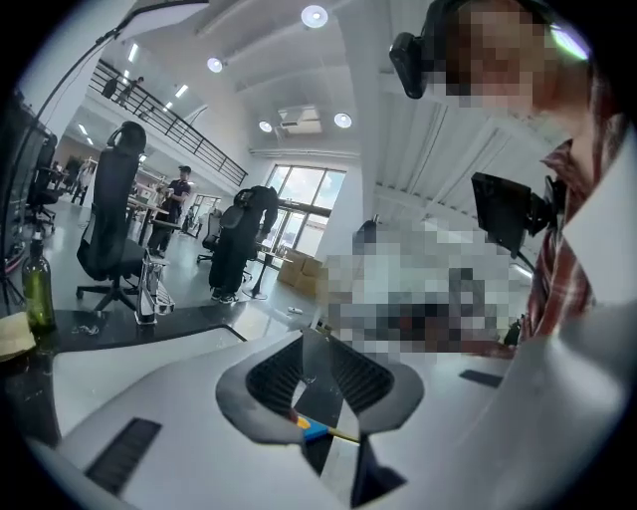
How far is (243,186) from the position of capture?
6.29 m

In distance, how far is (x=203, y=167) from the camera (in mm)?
4358

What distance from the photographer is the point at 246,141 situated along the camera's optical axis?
220.30 inches

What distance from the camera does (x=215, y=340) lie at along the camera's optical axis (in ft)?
1.08

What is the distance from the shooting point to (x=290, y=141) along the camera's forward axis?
17.975ft

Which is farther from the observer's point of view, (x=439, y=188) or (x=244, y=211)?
(x=439, y=188)

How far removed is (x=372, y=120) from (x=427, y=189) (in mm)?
1632

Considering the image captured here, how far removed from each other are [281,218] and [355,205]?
3.03 metres

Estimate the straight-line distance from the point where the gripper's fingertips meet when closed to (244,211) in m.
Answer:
1.64

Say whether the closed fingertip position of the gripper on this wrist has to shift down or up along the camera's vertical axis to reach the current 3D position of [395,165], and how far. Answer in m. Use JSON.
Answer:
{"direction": "up", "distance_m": 1.462}

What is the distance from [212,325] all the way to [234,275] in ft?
4.54

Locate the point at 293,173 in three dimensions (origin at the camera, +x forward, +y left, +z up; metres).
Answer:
(6.125, 1.113, 3.668)

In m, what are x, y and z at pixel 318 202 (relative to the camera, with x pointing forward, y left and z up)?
(5.575, -0.028, 2.066)

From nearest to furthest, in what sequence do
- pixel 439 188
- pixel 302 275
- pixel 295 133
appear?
pixel 439 188 < pixel 302 275 < pixel 295 133

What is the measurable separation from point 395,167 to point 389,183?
1.500 ft

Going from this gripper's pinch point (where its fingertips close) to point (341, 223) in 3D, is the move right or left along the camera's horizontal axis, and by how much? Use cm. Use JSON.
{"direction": "right", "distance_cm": 77.9}

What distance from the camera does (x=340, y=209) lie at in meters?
4.98

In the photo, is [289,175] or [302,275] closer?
[302,275]

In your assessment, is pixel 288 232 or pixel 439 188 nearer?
pixel 439 188

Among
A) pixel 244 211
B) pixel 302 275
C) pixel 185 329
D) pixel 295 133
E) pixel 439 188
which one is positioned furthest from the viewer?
pixel 295 133

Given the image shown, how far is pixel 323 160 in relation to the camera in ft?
17.84

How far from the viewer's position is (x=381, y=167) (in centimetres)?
215.7

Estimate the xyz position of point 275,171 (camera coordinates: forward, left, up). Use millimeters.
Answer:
(6350, 2012, 3965)

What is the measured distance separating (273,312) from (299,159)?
22.344ft

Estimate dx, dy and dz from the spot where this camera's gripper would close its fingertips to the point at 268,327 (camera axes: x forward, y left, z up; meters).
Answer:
(0.398, 0.192, -0.207)

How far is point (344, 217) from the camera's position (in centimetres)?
490.1

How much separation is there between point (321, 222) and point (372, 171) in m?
3.47
